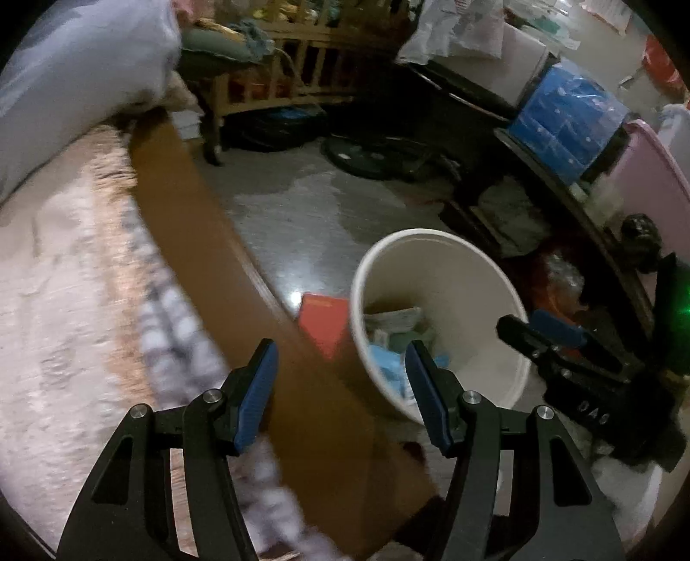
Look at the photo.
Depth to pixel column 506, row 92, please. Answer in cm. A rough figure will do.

64 centimetres

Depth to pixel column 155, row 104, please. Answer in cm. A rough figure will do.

21 centimetres

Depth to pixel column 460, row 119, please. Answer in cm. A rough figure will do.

82 centimetres

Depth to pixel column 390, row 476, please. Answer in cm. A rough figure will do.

11 centimetres

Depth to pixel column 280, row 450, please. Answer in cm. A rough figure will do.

11 centimetres

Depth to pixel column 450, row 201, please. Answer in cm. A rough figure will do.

90 centimetres

